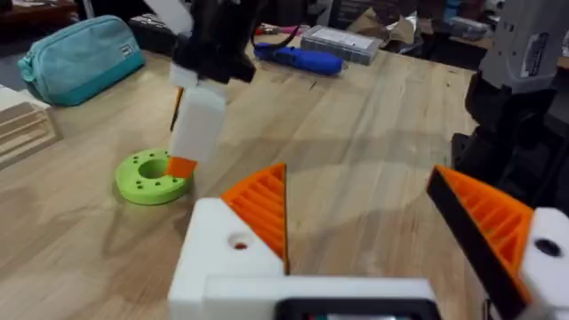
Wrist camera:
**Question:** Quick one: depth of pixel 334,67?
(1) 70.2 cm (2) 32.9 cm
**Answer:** (1)

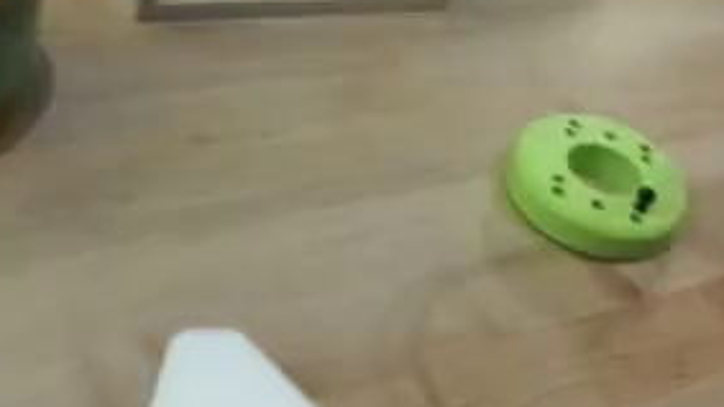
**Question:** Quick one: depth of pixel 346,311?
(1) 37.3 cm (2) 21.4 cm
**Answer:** (1)

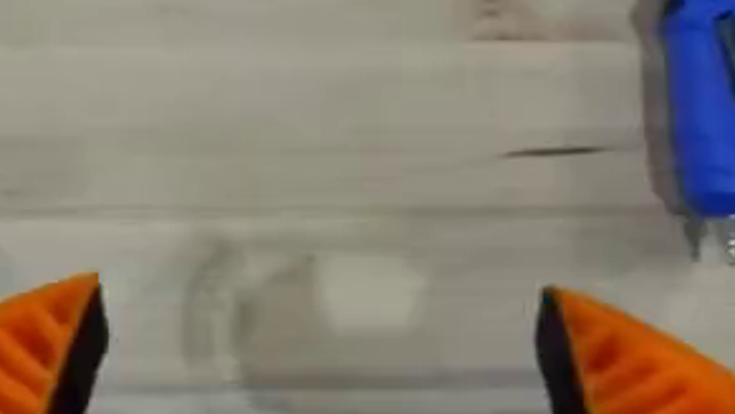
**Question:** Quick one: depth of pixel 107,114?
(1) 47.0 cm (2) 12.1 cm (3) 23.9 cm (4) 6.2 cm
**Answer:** (1)

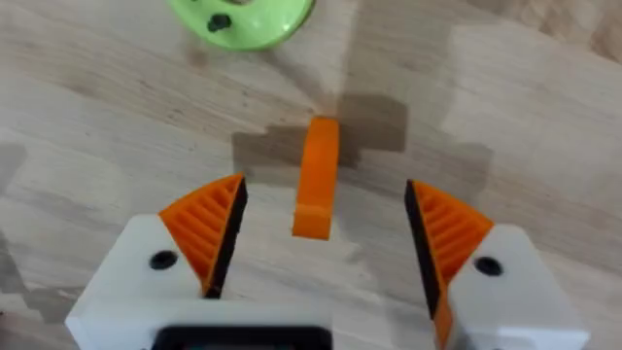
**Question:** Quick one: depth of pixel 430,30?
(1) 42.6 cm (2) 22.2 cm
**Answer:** (2)

